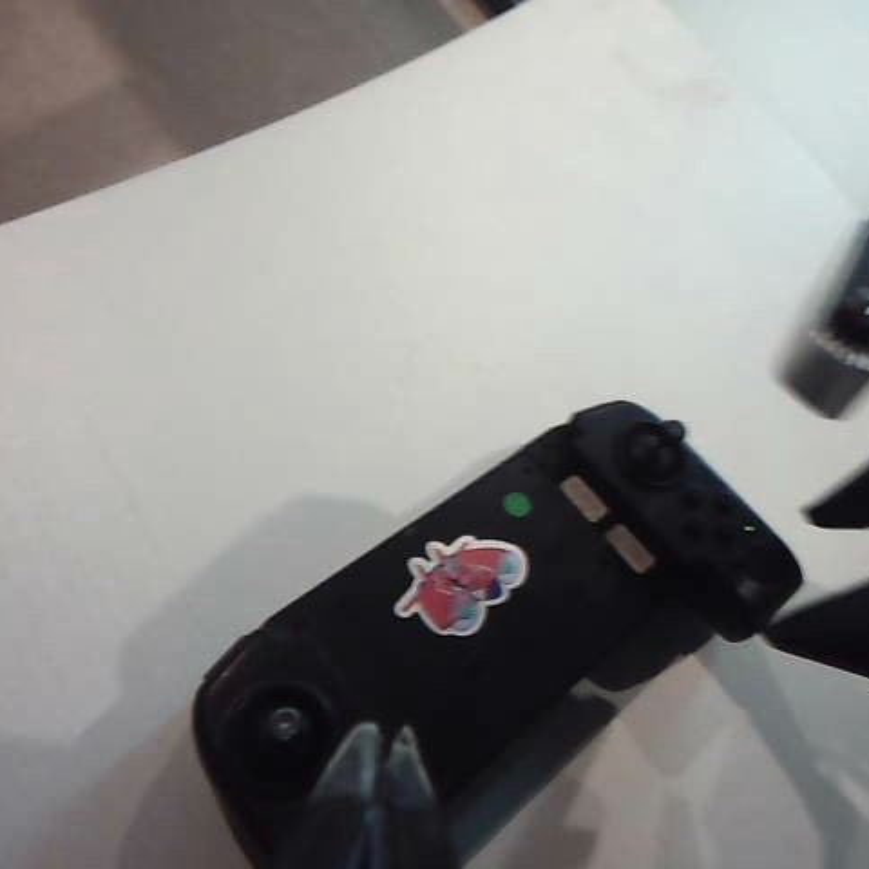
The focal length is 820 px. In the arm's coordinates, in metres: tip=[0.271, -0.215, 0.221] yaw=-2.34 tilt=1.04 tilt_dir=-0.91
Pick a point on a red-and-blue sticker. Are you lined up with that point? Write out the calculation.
Red-and-blue sticker: pixel (464, 578)
Where the gripper would land, going straight down: (271, 855)
Gap right in the picture ≈ 0.053 m
Gap up in the picture ≈ 0.088 m
Picture right, in the arm's axes = (cos(yaw), sin(yaw)) = (cos(-2.34), sin(-2.34)) = (-0.696, -0.718)
Picture up, in the arm's axes = (-sin(yaw), cos(yaw)) = (0.718, -0.696)
Move = gap right × picture right + gap up × picture up = 0.053 × (-0.696, -0.718) + 0.088 × (0.718, -0.696) = (0.026, -0.099) m
New position = tip + move = (0.271, -0.215) + (0.026, -0.099) = (0.297, -0.314) m
Distance to move = √(0.026² + (-0.099)²) = 0.102 m
Lined up (within 0.02 m)? 0.102 ≥ 0.02, so no
